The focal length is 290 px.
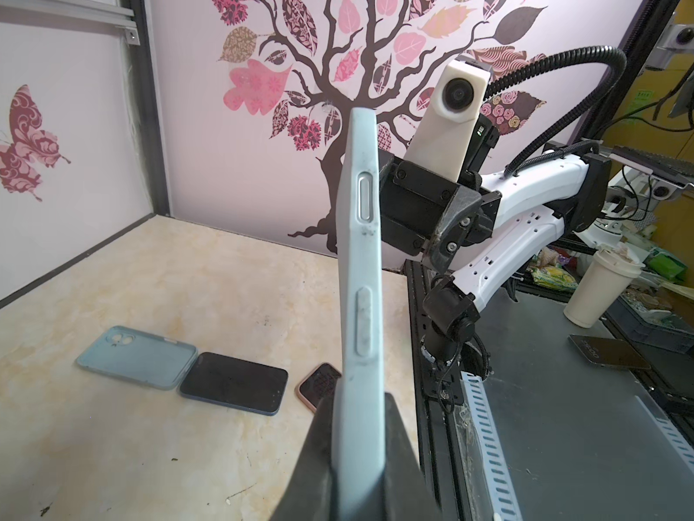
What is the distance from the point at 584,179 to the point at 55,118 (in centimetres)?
95.3

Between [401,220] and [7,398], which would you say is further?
[7,398]

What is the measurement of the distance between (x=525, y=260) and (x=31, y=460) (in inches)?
27.95

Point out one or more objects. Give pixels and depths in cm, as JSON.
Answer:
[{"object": "dark phone", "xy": [233, 381], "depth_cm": 46.0}]

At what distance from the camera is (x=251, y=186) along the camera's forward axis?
832 millimetres

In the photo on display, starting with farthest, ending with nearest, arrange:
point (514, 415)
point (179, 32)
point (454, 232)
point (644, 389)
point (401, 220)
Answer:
point (179, 32)
point (644, 389)
point (514, 415)
point (401, 220)
point (454, 232)

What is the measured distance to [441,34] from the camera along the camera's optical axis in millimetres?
616

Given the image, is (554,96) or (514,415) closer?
(514,415)

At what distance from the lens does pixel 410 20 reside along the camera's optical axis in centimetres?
61.2

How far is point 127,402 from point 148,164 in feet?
2.10

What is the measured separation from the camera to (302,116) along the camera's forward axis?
2.392 feet

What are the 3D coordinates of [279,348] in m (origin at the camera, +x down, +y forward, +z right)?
(0.148, 0.535, -0.121)

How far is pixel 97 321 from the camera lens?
20.06 inches

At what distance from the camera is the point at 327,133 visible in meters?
0.74

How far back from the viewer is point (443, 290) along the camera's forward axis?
0.50m

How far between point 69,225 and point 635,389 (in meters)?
1.25

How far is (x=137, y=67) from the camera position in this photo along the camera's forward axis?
700mm

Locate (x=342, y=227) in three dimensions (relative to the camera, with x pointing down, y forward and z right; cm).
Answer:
(-1.1, 10.6, -0.2)
